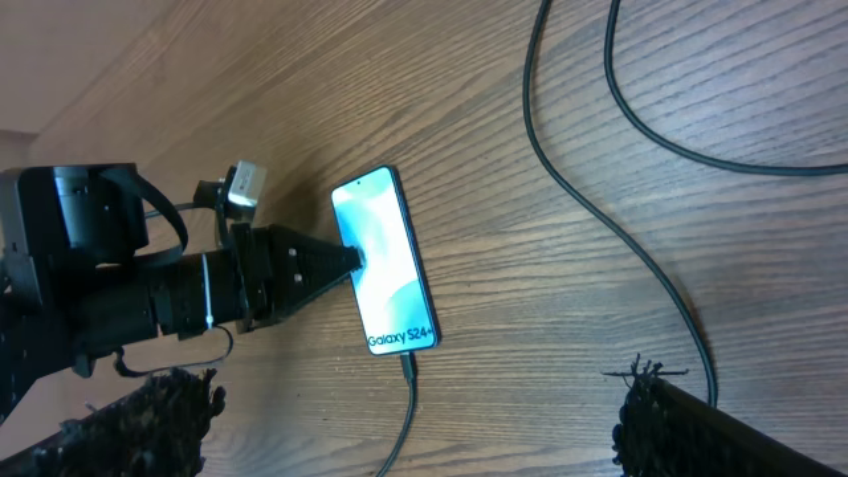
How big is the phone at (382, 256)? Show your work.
Actual size ≈ 15.5 cm
Edges: (362, 176), (406, 350)
Apparent size = √((406 - 362)² + (350 - 176)²) = 179 px
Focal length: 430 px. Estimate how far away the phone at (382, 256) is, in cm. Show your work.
Depth = focal length × actual size / apparent size = 430 × 15.5 / 179 = 37.2 cm
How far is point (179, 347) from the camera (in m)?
0.57
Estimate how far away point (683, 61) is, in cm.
25.7
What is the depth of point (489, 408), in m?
0.34
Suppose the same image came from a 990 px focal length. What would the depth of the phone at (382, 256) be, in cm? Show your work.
Depth = focal length × actual size / apparent size = 990 × 15.5 / 179 = 85.7 cm
